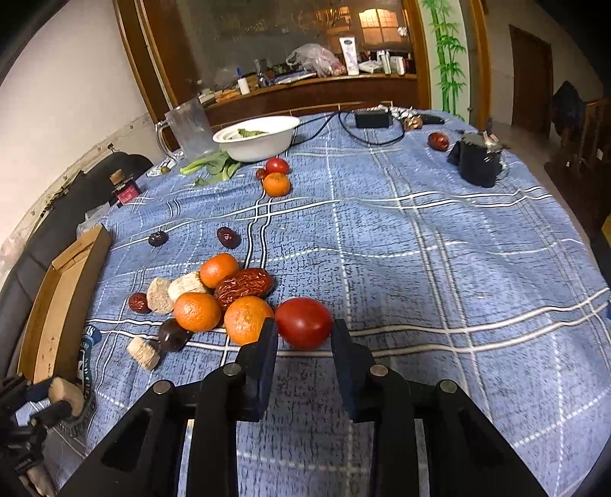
**Question:** Which is closest to the camera between the black box @ (x=477, y=163) and the red tomato @ (x=304, y=322)? Reply in plain English.
**Answer:** Comparing the black box @ (x=477, y=163) and the red tomato @ (x=304, y=322), the smaller distance from the camera belongs to the red tomato.

**Question:** How far does the red tomato @ (x=304, y=322) sit from the black box @ (x=477, y=163)? I need it in centimeters. No need to be exact. Reply in plain English.
**Answer:** The estimated distance from the red tomato @ (x=304, y=322) to the black box @ (x=477, y=163) is 27 cm.

**Question:** is the white bowl @ (x=260, y=140) closer than 20 cm to the camera
**Answer:** No

**Question:** Distance of the large red date @ (x=244, y=282) from the lens? I need it in centimeters. No need to be exact. Reply in plain English.
**Answer:** In camera coordinates, the large red date @ (x=244, y=282) has a depth of 17 cm.

